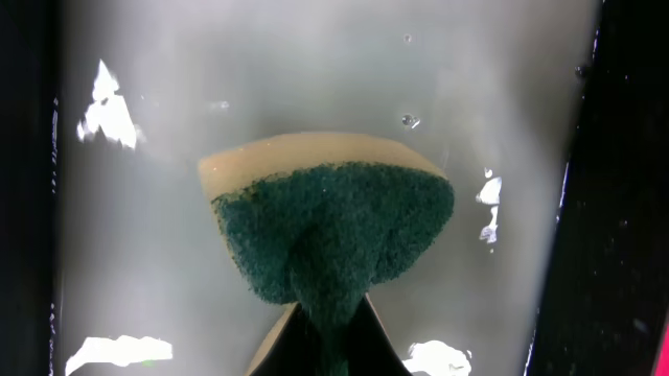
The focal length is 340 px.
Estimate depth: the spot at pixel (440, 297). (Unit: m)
0.128 m
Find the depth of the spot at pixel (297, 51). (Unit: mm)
102 mm
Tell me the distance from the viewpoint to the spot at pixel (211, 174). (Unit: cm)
10.0 cm
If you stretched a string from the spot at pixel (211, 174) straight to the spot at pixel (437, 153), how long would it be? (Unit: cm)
7.5 cm
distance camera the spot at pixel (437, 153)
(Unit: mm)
118 mm
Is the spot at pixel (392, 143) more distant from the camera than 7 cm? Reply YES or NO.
YES
